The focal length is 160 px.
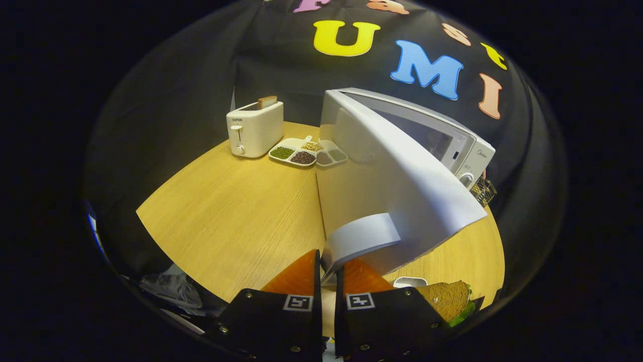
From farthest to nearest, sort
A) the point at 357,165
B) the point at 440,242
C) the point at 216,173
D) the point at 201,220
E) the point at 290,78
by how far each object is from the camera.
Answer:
the point at 290,78
the point at 216,173
the point at 201,220
the point at 357,165
the point at 440,242

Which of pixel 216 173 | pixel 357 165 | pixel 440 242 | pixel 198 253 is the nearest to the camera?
pixel 440 242

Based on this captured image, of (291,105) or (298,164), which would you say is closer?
(298,164)

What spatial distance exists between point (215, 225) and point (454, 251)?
537mm

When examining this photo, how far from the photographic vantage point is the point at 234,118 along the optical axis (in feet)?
1.230

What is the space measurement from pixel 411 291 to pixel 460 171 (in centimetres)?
36.5

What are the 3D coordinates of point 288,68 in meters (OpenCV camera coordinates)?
(-0.188, -0.693, 0.602)

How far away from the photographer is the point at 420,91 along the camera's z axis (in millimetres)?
529

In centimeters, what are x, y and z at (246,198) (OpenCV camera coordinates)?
(-18.1, 2.9, 34.7)

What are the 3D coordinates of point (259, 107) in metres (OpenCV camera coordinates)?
(-0.207, -0.288, 0.430)

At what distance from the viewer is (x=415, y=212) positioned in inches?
3.17

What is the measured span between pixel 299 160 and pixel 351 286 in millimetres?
445

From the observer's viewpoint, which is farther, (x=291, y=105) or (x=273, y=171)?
(x=291, y=105)

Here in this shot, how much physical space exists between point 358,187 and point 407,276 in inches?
9.20

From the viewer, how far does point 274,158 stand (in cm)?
47.7

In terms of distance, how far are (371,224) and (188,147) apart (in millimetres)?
934

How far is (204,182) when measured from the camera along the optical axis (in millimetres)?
363

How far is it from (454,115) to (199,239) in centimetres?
105.0

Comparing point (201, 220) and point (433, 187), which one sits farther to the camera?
point (201, 220)

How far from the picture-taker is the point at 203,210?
11.59 inches

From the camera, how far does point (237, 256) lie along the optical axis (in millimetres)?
232

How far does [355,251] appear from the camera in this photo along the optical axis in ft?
0.293

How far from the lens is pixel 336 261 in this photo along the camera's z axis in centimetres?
9.6
